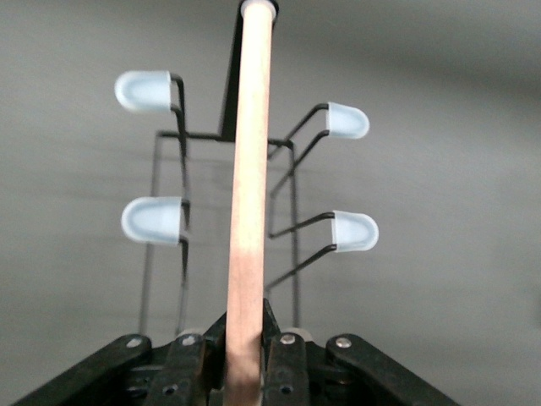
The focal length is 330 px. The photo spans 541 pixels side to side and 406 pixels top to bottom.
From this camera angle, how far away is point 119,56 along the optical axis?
37.9cm

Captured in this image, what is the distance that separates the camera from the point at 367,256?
0.436 m

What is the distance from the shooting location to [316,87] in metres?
0.415

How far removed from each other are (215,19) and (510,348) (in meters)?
0.607

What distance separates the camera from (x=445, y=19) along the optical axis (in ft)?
1.433

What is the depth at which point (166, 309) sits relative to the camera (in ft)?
1.318

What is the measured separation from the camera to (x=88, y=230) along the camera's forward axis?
1.260ft

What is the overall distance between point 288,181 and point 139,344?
323mm

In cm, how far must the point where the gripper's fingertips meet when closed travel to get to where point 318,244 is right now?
27.0

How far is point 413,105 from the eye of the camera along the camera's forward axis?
1.430 feet

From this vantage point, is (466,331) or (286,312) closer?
(286,312)

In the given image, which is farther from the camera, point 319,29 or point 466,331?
point 466,331

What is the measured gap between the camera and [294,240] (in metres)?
0.421

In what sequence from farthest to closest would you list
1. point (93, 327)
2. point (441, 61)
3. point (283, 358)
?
point (441, 61)
point (93, 327)
point (283, 358)

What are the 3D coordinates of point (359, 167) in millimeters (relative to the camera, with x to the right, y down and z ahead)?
(113, -51, 429)

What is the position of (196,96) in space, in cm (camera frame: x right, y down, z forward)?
(-9.2, -13.3, 39.4)

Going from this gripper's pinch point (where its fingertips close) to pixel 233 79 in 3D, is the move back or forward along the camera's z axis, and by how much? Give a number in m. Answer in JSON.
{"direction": "forward", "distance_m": 0.026}

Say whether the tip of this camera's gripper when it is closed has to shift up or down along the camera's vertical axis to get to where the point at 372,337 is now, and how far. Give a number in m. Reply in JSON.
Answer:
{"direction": "down", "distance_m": 0.116}

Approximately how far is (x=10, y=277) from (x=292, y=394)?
0.424 meters

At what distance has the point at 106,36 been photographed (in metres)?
0.376

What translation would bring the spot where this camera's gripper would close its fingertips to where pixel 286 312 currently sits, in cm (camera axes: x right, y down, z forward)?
(2.8, 7.5, 26.0)

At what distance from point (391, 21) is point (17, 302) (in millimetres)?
576

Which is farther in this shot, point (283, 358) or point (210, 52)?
point (210, 52)

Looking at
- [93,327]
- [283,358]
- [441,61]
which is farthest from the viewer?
[441,61]

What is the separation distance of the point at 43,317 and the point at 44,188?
0.152 metres

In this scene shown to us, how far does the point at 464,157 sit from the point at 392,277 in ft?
0.634

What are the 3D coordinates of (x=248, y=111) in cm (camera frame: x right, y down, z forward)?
(-1.0, -4.1, 14.0)
